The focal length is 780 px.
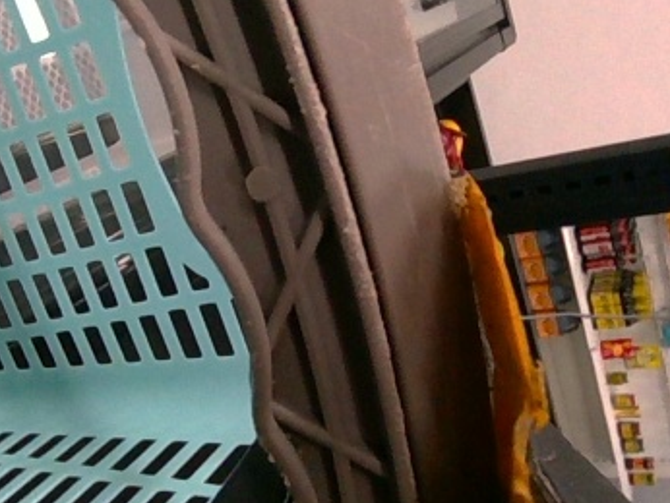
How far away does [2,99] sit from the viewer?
311 millimetres

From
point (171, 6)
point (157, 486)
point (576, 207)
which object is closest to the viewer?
point (171, 6)

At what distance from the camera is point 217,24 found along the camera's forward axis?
0.247ft

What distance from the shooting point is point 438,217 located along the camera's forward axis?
0.286ft

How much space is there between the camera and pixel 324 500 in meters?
0.08

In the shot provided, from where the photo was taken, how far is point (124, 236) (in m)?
0.32

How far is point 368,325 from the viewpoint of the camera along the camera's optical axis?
7.7cm

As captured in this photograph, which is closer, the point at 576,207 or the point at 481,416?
the point at 481,416

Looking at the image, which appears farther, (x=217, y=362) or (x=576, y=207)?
(x=576, y=207)

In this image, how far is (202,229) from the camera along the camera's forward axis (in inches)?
2.96

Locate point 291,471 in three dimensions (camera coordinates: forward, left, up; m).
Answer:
(0.075, 0.004, -0.021)

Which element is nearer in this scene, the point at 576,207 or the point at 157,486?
the point at 157,486

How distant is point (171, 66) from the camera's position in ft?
0.24

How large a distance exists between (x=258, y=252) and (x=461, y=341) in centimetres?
2.6

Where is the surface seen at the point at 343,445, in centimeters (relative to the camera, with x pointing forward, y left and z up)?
(7.8, -0.1, -2.0)

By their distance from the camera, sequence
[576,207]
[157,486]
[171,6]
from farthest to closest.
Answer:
[576,207], [157,486], [171,6]

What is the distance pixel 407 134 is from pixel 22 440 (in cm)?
31.0

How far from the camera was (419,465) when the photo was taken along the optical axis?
0.263 ft

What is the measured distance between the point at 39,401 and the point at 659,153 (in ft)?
1.76

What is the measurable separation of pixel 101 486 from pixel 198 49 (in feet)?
0.84

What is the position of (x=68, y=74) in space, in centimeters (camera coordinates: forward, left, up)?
(29.7, 10.3, 6.8)

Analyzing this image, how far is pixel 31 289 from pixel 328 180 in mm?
300
